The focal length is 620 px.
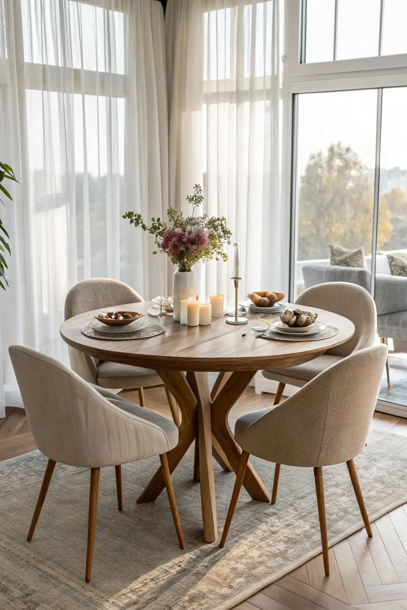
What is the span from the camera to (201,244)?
2682 mm

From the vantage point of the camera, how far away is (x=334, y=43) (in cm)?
394

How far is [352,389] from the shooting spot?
2.13 meters

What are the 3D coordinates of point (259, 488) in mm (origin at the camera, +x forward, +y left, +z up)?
(2816, -255, -833)

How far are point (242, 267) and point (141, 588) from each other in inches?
103

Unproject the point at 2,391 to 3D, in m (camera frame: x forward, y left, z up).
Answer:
(3.89, 1.26, -0.54)

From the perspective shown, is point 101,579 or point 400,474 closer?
point 101,579

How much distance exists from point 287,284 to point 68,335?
7.16 feet

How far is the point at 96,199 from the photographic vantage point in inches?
169

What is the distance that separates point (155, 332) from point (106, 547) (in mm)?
875

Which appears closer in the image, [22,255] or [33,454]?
[33,454]

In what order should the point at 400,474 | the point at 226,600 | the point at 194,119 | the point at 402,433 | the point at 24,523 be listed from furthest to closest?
1. the point at 194,119
2. the point at 402,433
3. the point at 400,474
4. the point at 24,523
5. the point at 226,600

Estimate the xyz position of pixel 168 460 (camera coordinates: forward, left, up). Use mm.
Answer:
(2830, 158, -709)

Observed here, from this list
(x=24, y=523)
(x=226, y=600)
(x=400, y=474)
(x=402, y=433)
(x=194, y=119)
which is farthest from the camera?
(x=194, y=119)

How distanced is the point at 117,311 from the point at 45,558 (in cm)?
115

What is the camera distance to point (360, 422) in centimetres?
222

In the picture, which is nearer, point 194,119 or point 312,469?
point 312,469

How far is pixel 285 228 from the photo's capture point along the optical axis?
4.30m

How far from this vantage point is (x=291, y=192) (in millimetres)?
4293

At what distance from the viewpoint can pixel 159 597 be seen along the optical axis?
2.17 meters

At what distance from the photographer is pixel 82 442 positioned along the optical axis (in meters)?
2.14

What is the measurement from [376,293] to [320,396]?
6.78 ft

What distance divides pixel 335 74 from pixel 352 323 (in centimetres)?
185
